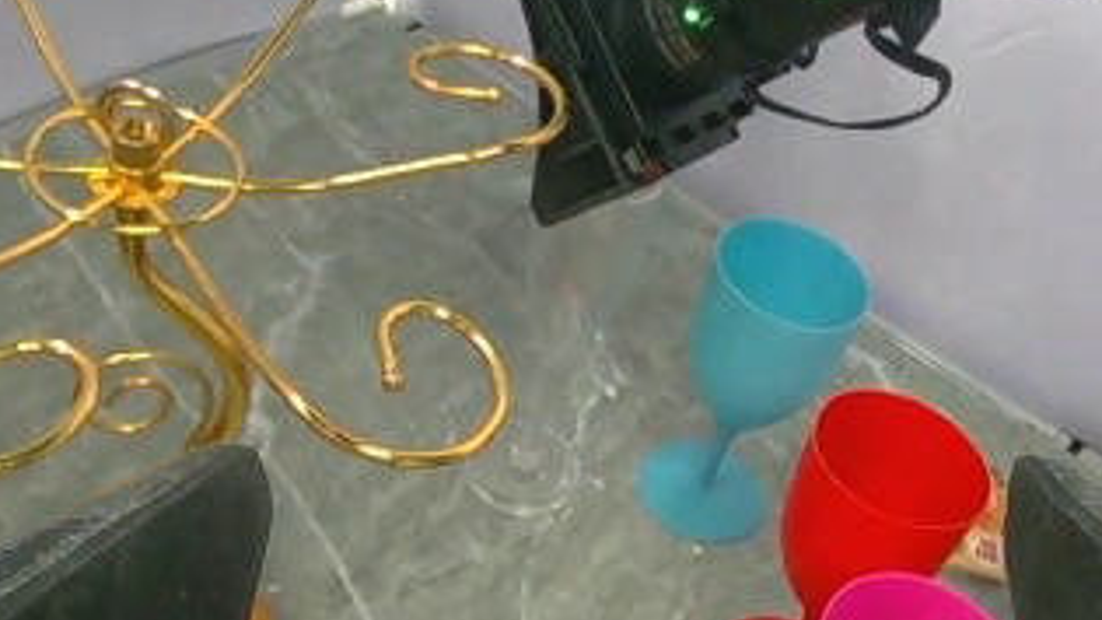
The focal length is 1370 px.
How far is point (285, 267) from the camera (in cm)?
82.9
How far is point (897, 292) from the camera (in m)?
0.995
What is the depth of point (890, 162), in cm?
95.2
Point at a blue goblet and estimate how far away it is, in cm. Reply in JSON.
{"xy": [746, 373], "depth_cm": 67.6}
